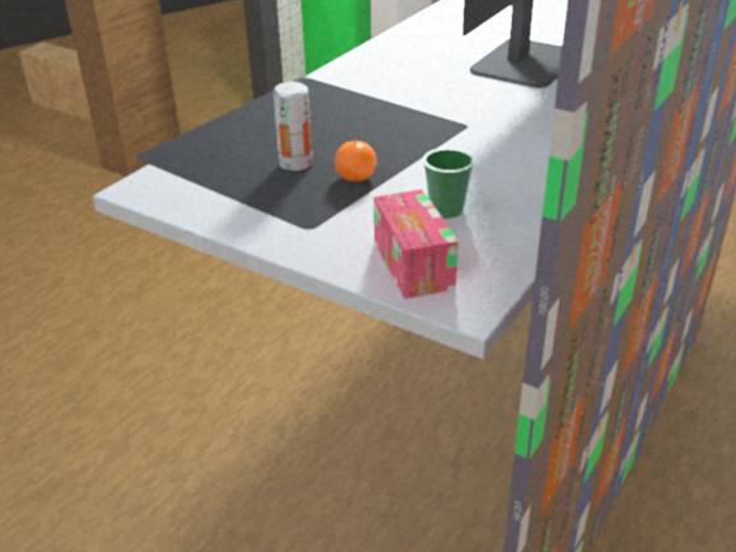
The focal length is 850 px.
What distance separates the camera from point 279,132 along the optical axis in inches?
52.06

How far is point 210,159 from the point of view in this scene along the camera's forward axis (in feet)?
4.586

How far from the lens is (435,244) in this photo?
3.419 ft

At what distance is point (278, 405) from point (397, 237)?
3.862 ft

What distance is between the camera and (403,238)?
1053mm

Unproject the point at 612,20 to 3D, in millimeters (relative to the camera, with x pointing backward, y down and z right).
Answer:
(-794, -242, 231)

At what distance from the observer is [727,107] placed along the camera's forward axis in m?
1.557

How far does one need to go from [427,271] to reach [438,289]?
0.115ft

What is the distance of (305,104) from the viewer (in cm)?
129.9

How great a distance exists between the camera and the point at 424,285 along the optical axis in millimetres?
1071

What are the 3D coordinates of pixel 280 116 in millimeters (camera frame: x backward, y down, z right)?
(-1302, -246, -134)

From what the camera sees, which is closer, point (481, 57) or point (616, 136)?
point (616, 136)

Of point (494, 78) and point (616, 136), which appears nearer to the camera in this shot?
point (616, 136)

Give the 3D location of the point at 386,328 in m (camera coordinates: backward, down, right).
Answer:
(-2.382, 0.148, 0.051)

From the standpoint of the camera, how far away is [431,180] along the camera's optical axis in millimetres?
1200

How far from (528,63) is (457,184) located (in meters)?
0.615

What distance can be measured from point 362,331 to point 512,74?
959 millimetres

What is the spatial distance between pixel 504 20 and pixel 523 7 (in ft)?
1.031

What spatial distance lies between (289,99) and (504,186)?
1.167ft

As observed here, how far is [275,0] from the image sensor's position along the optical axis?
2.605 meters
